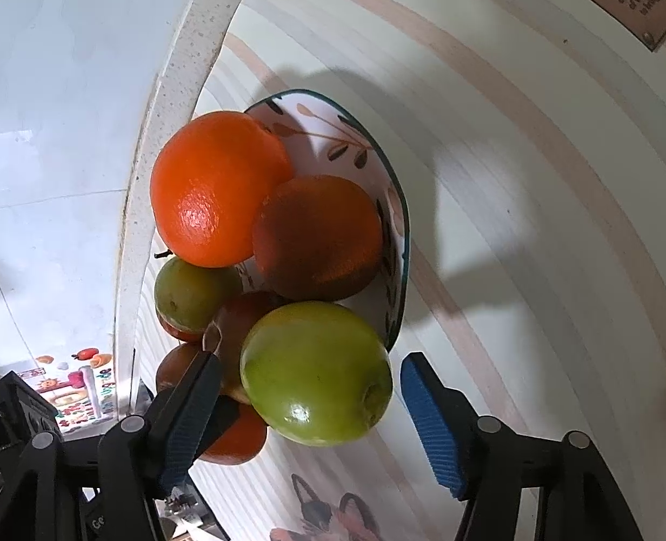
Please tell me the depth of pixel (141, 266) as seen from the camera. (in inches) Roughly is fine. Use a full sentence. The distance from the camera to pixel (141, 266) is 17 inches.
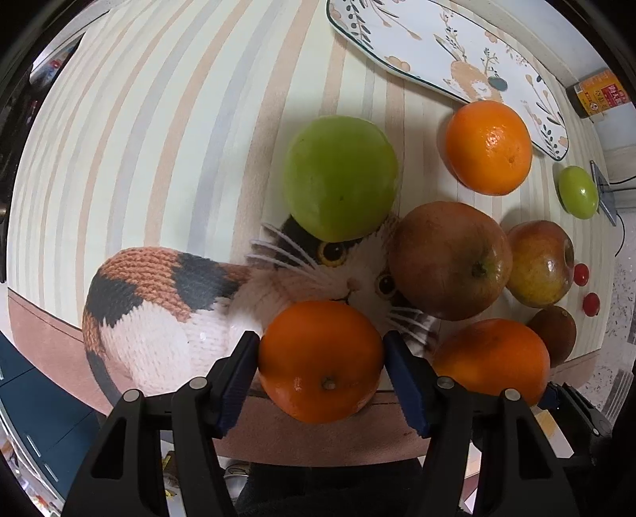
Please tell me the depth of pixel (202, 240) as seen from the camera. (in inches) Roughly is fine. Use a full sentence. The distance from the camera to pixel (202, 240) is 5 inches.
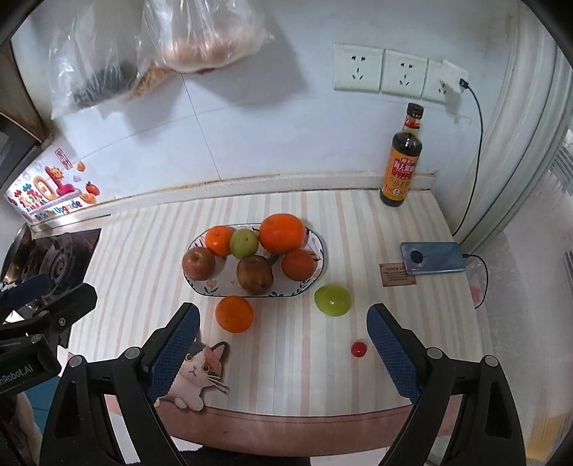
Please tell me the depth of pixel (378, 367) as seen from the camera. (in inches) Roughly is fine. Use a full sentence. The distance from the camera to pixel (378, 367) is 12 inches.
